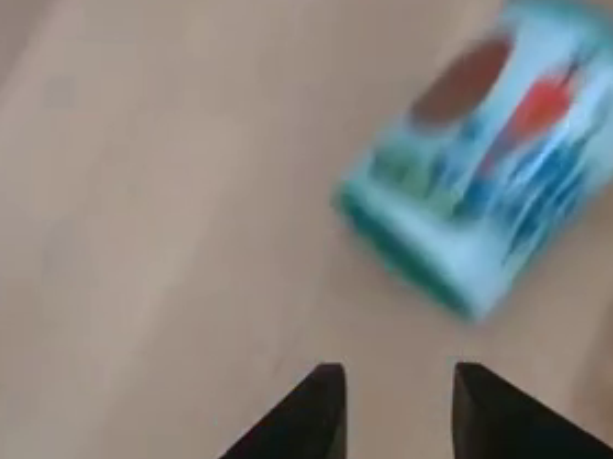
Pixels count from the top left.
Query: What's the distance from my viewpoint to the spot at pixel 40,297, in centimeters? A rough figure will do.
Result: about 26 centimeters
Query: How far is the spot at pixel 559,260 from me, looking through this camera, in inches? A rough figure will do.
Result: about 10 inches
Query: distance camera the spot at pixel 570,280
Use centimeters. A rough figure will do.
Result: about 25 centimeters
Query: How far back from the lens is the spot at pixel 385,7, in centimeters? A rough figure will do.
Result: about 28 centimeters
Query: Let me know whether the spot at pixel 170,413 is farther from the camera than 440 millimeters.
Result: no
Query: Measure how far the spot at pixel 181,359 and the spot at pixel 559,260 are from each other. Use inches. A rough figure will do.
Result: about 6 inches
